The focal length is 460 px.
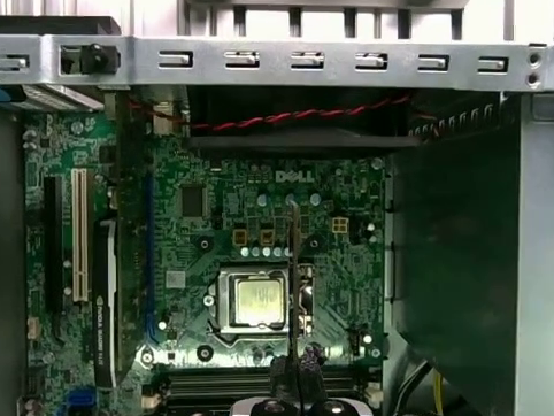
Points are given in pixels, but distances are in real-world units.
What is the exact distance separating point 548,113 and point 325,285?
0.183m

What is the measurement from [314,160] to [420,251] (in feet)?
0.299

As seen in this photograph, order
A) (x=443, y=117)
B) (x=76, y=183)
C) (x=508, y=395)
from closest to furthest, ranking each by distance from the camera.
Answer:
(x=508, y=395) < (x=443, y=117) < (x=76, y=183)

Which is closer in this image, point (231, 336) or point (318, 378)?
point (318, 378)

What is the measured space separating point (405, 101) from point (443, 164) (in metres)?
0.088

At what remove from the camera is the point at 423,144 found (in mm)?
270

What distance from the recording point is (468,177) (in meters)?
0.217

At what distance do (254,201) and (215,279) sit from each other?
59mm

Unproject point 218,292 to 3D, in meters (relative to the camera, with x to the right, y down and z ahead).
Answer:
(-0.039, 0.057, 0.307)

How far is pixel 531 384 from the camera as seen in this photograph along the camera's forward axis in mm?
182

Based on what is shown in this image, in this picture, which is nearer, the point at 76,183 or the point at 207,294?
the point at 76,183

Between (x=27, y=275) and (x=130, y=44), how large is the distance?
0.218m

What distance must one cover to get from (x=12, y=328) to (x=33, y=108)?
14.1cm

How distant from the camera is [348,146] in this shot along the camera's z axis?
0.172m

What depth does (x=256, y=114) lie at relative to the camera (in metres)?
0.168

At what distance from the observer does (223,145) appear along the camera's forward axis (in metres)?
0.167

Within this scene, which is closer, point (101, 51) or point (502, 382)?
point (101, 51)

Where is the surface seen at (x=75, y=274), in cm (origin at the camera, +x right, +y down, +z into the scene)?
(-13.0, 4.3, 29.1)

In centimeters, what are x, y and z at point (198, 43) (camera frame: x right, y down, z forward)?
(-2.6, -5.5, 14.9)

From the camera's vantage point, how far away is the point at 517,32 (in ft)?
1.098

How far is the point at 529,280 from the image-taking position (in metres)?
0.180

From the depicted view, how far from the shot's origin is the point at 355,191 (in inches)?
12.46

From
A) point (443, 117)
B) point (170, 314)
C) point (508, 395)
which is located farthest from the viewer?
point (170, 314)
